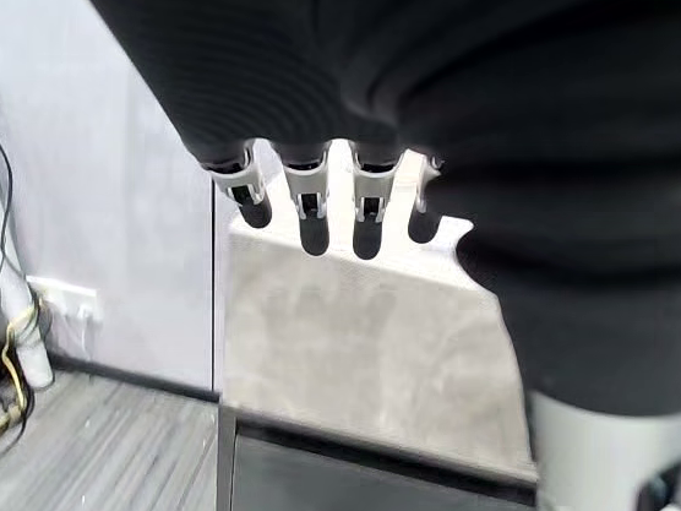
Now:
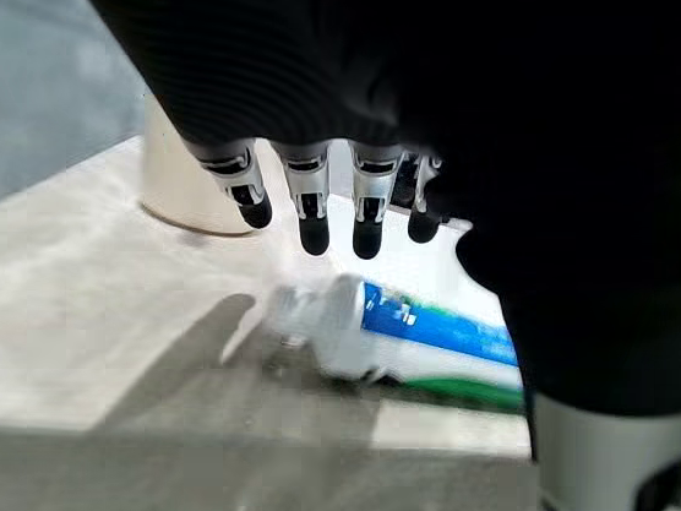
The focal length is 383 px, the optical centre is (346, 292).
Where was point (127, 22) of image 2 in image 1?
on the gripper
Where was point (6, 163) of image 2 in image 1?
hidden
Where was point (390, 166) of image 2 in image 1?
on the gripper
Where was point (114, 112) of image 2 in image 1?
hidden
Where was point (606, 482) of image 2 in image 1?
on the gripper
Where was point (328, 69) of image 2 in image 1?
on the gripper
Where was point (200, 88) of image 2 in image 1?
on the gripper
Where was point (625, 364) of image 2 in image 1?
on the gripper
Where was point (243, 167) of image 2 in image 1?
on the gripper
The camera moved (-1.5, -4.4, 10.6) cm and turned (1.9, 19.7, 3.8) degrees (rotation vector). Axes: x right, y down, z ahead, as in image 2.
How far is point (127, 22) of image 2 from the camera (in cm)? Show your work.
In image 1: it moves with the camera, so can't triangulate
Depth by eye ≈ 6.6 cm
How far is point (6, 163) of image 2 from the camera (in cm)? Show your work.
In image 1: hidden, so can't triangulate
Depth by eye ≈ 45.4 cm
